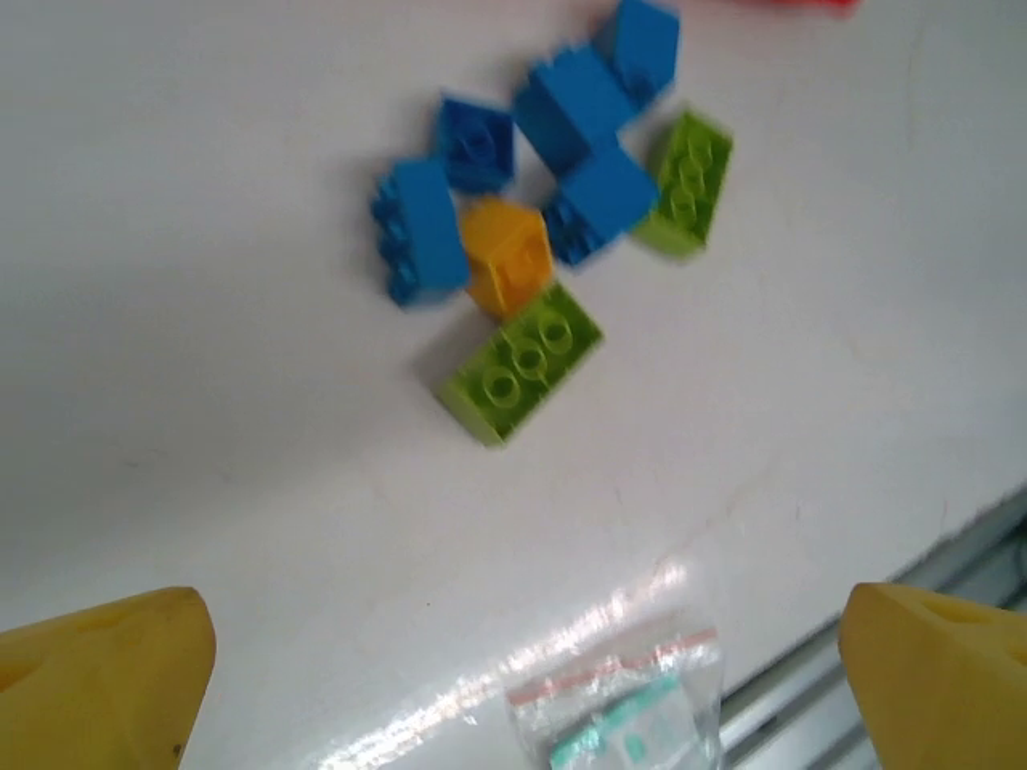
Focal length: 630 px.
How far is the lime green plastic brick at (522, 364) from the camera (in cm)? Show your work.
Real size ≈ 6.5 cm
Edges: (464, 423), (579, 308)
Size in pixels = sqrt((579 - 464)^2 + (423 - 308)^2) = 163 px
Distance = focal length * real size / size in pixels = 630 * 6.5 / 163 = 25.1 cm
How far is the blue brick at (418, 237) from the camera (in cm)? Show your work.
Real size ≈ 5.0 cm
Edges: (402, 163), (433, 300)
Size in pixels = sqrt((433 - 402)^2 + (300 - 163)^2) = 140 px
Distance = focal length * real size / size in pixels = 630 * 5.0 / 140 = 22.5 cm
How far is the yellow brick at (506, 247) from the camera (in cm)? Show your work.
Real size ≈ 4.4 cm
Edges: (501, 200), (514, 313)
Size in pixels = sqrt((514 - 501)^2 + (313 - 200)^2) = 114 px
Distance = focal length * real size / size in pixels = 630 * 4.4 / 114 = 24.3 cm
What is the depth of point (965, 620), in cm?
7.7
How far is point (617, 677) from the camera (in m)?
0.257
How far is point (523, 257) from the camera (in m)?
0.249
